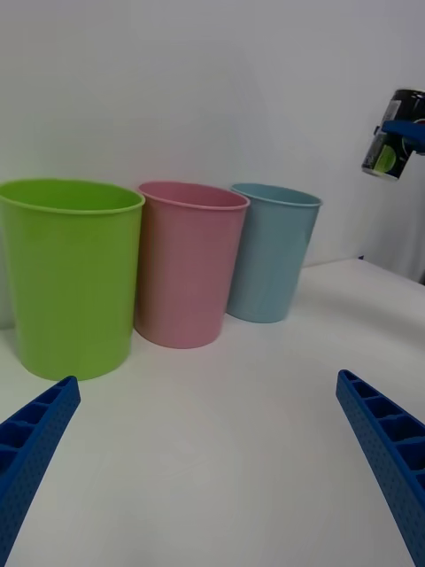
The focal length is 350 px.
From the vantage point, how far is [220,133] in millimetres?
614

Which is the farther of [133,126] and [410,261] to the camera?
[410,261]

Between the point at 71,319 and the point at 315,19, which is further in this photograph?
the point at 315,19

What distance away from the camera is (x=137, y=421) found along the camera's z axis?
0.400 meters

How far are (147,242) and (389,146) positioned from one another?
338 mm

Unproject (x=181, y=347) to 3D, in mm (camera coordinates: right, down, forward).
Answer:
(-45, 96, 535)

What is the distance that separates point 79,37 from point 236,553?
587mm

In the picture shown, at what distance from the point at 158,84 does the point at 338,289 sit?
1.932ft

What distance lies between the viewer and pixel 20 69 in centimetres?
41.7

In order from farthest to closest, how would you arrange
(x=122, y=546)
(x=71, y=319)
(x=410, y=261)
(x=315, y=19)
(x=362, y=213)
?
(x=410, y=261)
(x=362, y=213)
(x=315, y=19)
(x=71, y=319)
(x=122, y=546)

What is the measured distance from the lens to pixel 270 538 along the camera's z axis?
0.301m

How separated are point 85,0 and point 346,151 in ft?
2.097

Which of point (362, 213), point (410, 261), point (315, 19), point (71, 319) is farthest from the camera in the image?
point (410, 261)

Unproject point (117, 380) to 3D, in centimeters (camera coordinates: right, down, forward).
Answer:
(-12.3, 12.5, 45.7)

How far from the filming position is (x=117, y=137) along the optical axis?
0.514m

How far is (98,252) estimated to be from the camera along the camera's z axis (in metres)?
0.385

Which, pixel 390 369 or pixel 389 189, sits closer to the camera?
pixel 390 369

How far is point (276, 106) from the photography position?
2.188 feet

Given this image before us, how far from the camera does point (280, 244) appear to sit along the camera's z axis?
1.867 feet

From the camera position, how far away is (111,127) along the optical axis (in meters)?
0.503

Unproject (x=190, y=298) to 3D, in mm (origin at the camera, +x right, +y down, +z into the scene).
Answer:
(-29, 18, 502)

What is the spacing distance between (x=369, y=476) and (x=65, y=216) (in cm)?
42.0

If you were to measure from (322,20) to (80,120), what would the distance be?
0.497m
